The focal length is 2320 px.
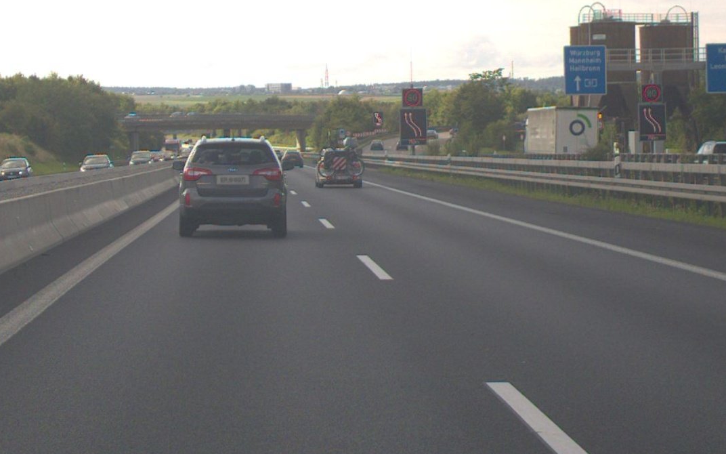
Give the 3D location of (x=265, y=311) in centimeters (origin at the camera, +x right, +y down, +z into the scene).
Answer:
(-91, 77, 2147)

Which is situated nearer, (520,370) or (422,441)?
(422,441)

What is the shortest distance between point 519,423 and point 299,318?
24.8ft

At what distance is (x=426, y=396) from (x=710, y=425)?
209 centimetres

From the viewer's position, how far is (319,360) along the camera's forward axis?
16581mm

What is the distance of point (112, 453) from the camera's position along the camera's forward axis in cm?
1154

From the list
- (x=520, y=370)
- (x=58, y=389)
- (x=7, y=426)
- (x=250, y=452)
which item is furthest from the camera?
(x=520, y=370)

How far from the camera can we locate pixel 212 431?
12.5m

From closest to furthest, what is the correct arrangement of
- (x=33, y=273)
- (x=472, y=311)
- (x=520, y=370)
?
(x=520, y=370) → (x=472, y=311) → (x=33, y=273)

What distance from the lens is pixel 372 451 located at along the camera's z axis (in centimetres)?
1168

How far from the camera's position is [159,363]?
16345 millimetres

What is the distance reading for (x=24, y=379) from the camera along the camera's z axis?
1509 centimetres

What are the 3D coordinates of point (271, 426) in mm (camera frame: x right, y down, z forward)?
(-501, 1082, 12699)

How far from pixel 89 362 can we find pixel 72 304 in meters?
5.98

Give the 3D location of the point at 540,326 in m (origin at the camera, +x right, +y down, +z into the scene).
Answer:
(1.49, 0.83, 19.64)

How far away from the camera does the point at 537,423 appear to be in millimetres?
13039

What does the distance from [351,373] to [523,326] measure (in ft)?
14.3

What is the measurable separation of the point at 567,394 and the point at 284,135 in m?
24.2

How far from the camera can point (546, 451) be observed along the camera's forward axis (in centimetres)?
1173

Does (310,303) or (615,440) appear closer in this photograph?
(615,440)

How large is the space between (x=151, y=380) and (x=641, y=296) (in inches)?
370

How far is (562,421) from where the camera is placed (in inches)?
511

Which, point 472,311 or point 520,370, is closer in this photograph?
point 520,370
